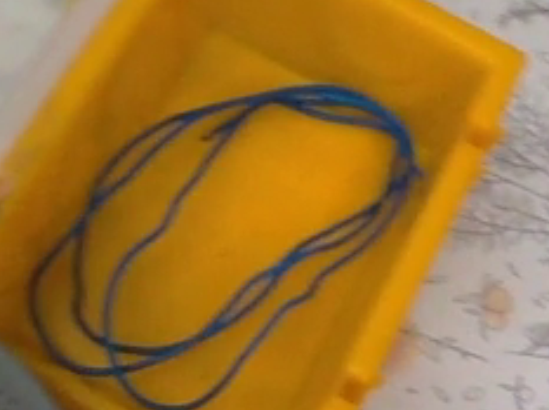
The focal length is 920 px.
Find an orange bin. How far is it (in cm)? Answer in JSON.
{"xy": [239, 5], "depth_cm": 33.4}
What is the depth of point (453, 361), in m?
0.346
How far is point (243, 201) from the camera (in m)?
0.344
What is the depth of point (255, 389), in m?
0.322
